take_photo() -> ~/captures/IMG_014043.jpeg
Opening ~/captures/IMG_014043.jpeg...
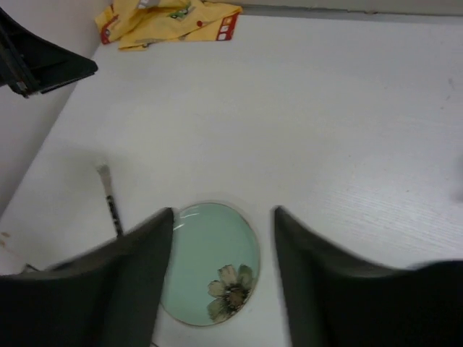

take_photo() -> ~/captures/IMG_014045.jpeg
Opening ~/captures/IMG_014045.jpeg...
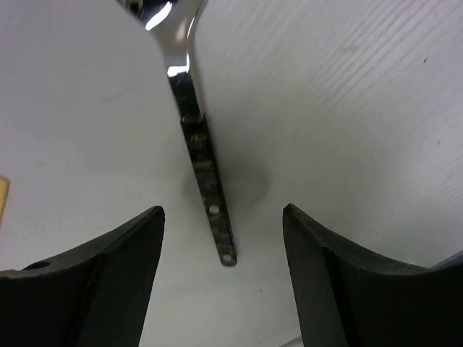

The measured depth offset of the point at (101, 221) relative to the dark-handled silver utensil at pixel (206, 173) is four centimetres.
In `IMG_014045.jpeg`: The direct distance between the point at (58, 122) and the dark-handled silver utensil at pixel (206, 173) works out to nine centimetres.
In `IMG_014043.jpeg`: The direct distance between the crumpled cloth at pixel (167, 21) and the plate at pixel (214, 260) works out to fifty-nine centimetres.
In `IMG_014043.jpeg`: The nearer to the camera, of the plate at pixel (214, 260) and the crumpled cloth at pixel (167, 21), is the plate.
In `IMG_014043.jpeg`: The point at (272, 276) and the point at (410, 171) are twenty-seven centimetres apart.
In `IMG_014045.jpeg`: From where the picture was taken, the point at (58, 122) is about fifteen centimetres away.
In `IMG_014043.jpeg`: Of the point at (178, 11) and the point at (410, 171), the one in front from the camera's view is the point at (410, 171).
